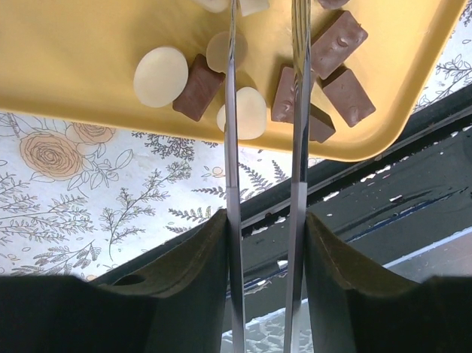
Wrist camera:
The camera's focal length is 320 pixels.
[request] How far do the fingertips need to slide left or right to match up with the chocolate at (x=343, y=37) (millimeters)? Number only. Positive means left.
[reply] -42
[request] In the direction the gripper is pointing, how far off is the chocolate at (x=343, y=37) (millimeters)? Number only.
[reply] 97
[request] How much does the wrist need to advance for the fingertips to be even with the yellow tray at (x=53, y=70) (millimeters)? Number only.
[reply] 90
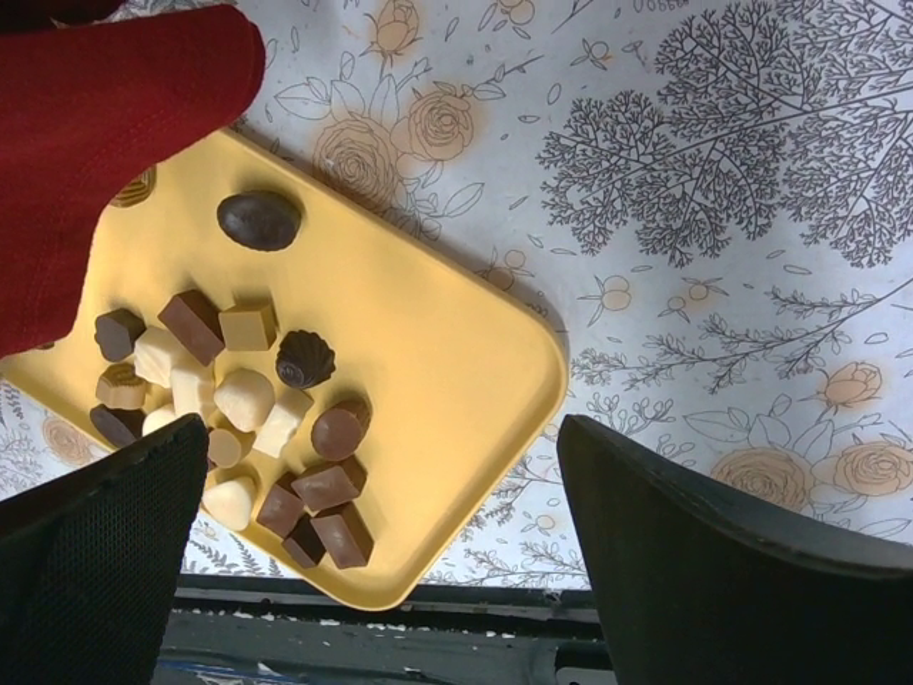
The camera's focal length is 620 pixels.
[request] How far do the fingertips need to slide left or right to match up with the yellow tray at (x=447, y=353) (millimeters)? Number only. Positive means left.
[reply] -28
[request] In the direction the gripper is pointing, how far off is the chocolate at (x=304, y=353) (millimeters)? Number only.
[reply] 108
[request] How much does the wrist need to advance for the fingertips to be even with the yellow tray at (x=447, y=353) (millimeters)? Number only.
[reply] 98
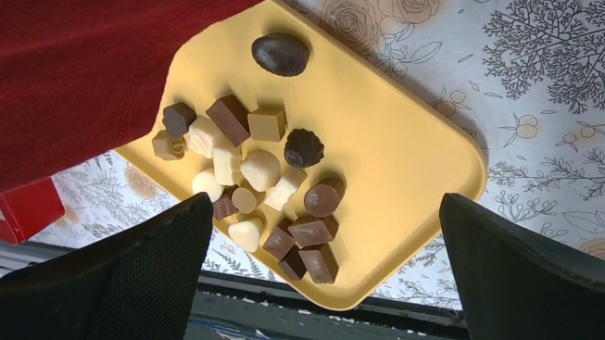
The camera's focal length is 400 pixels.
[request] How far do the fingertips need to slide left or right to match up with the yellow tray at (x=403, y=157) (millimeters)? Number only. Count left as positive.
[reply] -50
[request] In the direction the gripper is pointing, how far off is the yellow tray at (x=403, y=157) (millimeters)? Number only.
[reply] 87
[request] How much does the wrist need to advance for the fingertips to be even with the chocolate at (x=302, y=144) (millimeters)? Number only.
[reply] 104
